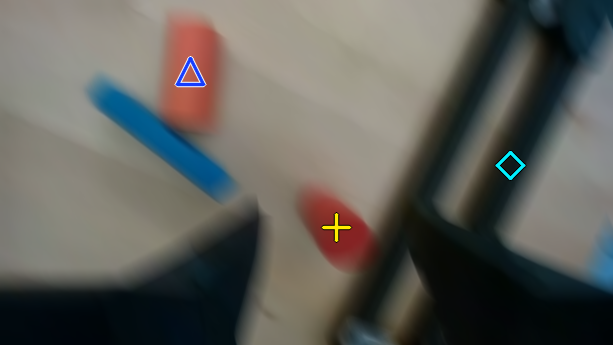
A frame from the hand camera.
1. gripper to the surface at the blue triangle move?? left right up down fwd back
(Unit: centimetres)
left: 7.9 centimetres, up: 4.7 centimetres, forward: 9.6 centimetres
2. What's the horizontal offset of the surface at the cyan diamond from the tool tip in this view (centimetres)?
right: 13.9 centimetres
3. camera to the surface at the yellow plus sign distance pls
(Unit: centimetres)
approx. 16.9 centimetres
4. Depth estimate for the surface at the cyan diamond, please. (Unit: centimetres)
approx. 22.7 centimetres
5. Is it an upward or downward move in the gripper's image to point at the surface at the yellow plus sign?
down
